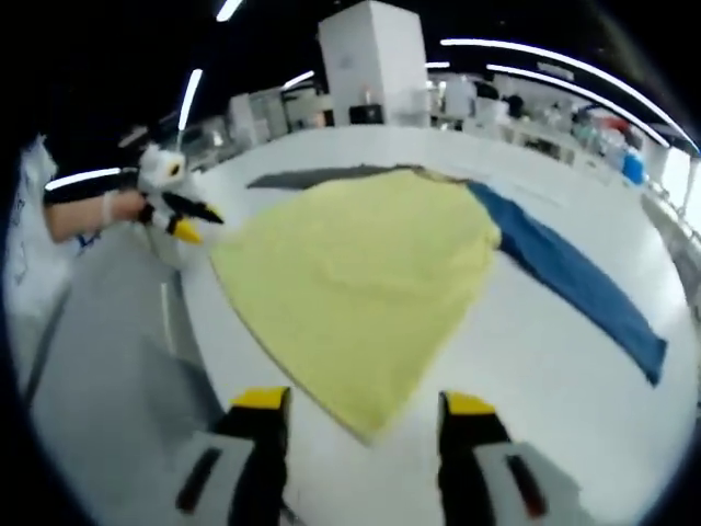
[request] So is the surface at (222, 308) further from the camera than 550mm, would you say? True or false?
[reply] False.
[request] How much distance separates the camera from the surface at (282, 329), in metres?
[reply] Approximately 0.200m.
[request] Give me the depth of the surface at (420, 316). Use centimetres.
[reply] Depth: 19.0cm.
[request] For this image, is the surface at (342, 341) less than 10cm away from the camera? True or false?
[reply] False.
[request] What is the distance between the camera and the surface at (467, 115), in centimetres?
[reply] It's about 171.4cm away.
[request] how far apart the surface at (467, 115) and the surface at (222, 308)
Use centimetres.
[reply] I get 262.7cm.
